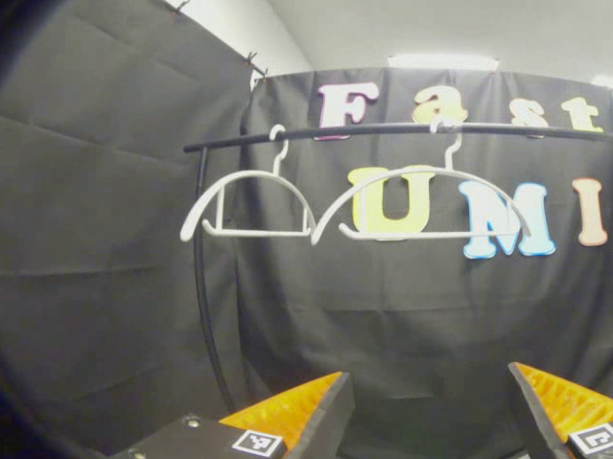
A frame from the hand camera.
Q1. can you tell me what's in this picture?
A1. two white hangers on a dark rail in front of a black curtain with colourful letters on it, with orange gripper fingers at the bottom.

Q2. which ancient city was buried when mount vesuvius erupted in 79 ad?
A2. pompeii

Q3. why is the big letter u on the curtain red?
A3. the letter u is actually yellow, not red.

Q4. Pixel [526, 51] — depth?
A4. 180.8 centimetres

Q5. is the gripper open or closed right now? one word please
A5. open

